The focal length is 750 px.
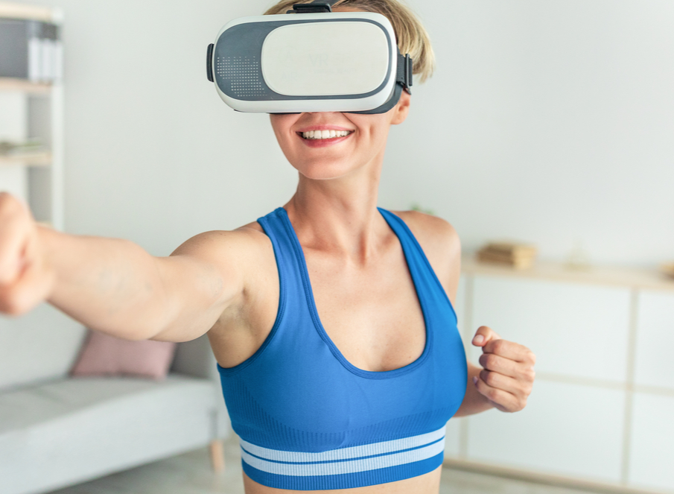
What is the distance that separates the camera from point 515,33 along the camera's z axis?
3570 millimetres

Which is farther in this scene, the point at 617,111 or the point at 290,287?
the point at 617,111

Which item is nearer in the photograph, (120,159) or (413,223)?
(413,223)

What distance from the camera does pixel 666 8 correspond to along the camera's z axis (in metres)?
3.36

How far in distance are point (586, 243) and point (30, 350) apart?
257 centimetres

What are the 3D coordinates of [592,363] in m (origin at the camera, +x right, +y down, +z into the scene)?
(1.08, 0.49, 3.22)

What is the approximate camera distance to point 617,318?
3176mm

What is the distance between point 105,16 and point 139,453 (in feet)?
7.73

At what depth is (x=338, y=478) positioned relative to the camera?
2.99ft

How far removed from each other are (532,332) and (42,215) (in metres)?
2.71

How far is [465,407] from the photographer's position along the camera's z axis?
3.91ft

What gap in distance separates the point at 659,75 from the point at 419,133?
1101 millimetres

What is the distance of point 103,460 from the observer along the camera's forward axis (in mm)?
2898

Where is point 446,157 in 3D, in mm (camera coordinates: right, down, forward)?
(539, -441, 3742)

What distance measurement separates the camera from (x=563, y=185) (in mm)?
3583

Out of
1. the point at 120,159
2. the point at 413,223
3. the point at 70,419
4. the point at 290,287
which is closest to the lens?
the point at 290,287

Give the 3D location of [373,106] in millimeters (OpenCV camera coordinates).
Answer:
(32, -122, 660)

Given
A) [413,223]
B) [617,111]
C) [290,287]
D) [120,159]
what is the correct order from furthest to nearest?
[120,159], [617,111], [413,223], [290,287]

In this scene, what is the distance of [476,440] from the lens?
3.43 meters

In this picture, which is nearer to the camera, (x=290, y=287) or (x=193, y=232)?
(x=290, y=287)

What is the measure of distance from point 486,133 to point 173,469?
2.15 metres

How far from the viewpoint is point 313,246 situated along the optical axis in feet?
3.22

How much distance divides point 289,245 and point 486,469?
2.82 m
